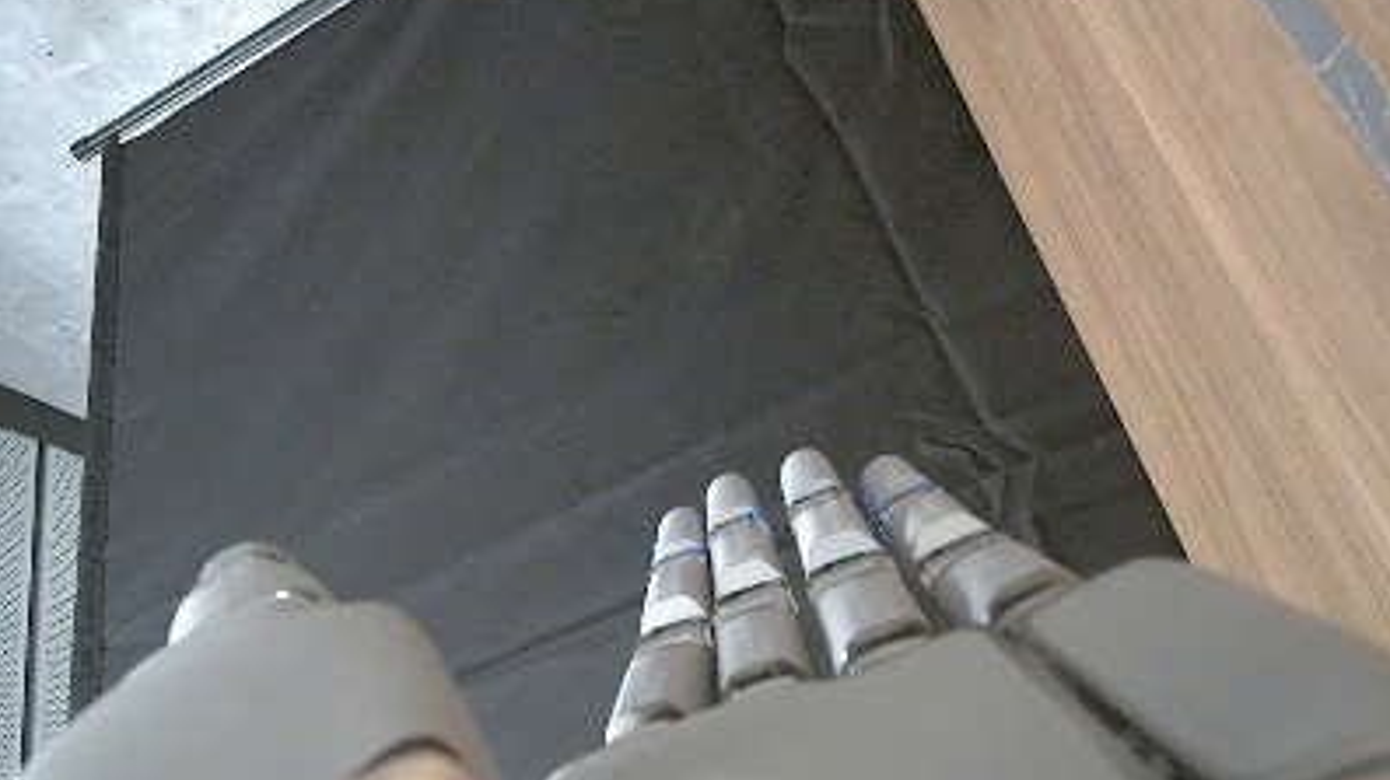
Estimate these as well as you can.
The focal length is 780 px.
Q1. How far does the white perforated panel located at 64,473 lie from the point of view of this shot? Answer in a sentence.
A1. That's 1.54 m.

